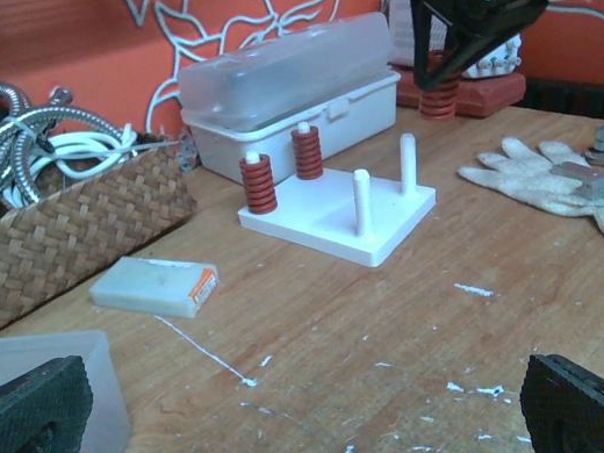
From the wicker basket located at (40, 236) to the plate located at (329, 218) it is 0.245 m.
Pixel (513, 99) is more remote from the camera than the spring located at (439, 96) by 0.277 m.
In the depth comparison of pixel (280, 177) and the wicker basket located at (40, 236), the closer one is the wicker basket located at (40, 236).
